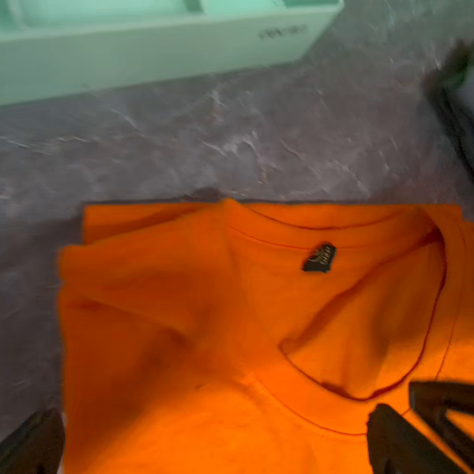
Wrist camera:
Which horizontal and vertical shift centers the end effector on the organizer at 111,39? Answer in a sentence.

Go 4.5 centimeters to the left and 9.9 centimeters up.

Advance the TCP 17 centimeters along its approach direction: would it remain short of the organizer at 111,39? Reply YES or NO.

NO.

